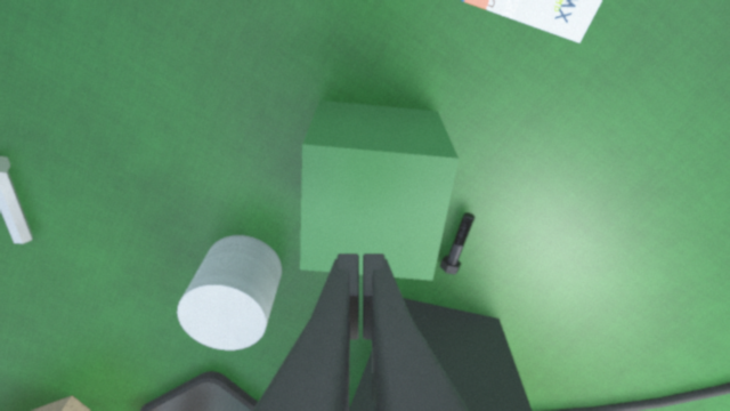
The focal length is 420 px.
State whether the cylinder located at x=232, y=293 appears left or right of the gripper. Left.
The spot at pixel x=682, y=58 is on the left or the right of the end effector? Right, no doubt.
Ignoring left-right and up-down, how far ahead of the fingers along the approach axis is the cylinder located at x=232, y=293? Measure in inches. Roughly 1.8in.
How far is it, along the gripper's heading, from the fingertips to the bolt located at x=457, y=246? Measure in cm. 7.4cm ahead.
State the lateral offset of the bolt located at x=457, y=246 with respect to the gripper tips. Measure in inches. Something like 1.9in right.
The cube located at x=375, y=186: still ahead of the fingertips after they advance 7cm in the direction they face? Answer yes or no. no
